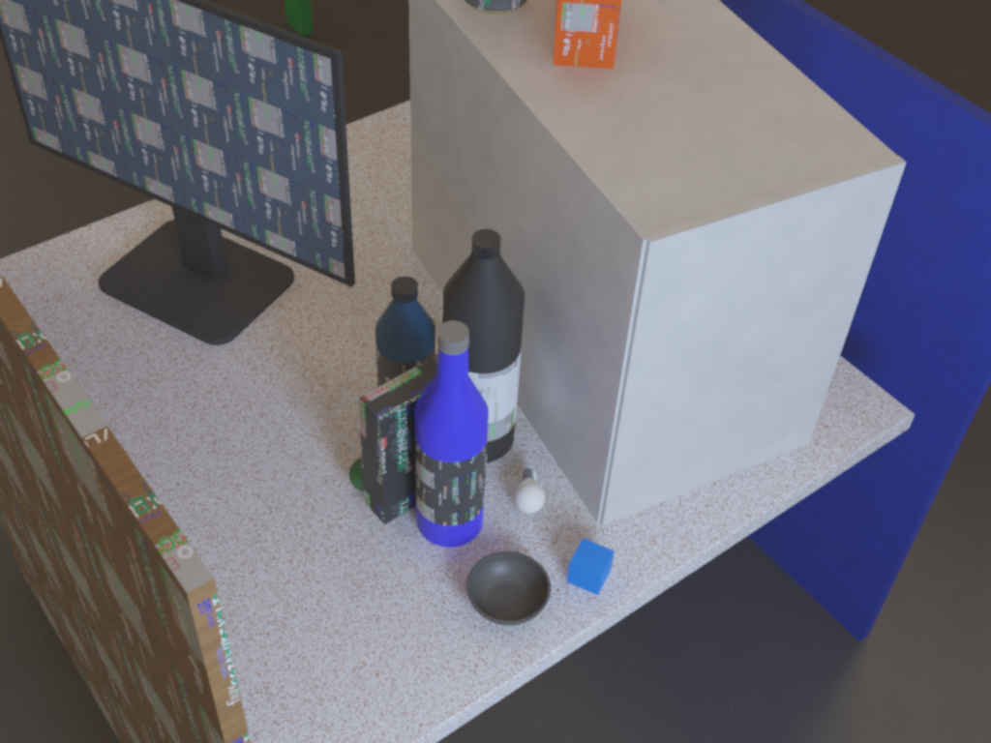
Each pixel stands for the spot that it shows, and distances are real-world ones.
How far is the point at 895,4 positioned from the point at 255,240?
8.473 feet

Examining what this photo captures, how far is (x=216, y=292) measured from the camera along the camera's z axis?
1640 millimetres

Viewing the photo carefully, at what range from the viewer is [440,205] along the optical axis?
1568 millimetres

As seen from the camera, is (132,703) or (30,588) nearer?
(132,703)

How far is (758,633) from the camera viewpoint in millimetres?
2083

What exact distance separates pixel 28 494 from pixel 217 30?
22.22 inches

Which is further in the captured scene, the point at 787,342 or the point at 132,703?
the point at 132,703

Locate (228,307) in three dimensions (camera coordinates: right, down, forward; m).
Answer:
(-0.347, -0.084, 1.622)

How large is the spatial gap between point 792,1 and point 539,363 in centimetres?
60.6

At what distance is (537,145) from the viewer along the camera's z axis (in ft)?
4.11

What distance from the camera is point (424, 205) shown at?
162.6 cm

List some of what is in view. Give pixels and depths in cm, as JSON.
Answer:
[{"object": "monitor", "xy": [195, 145], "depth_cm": 147.5}, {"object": "bulb", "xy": [529, 492], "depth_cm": 140.1}]

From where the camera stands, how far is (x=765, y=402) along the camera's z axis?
139.6 centimetres

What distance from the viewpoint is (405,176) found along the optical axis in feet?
6.04

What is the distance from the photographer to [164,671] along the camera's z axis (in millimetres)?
1098

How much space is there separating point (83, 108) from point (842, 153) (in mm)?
918

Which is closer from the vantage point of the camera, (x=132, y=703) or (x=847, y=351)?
(x=132, y=703)

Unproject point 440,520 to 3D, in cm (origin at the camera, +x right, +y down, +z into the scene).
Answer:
(-5.9, 16.2, 135.4)
